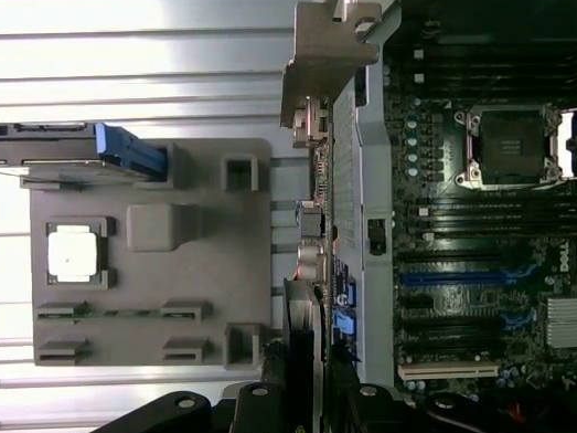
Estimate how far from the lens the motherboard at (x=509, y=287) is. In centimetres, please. 39 cm
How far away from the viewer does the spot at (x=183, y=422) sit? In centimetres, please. 9 cm
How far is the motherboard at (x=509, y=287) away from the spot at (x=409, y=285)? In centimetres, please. 9 cm
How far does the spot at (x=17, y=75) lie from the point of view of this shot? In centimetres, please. 40 cm
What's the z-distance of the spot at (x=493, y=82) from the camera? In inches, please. 15 in
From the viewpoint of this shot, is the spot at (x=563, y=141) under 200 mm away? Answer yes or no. no
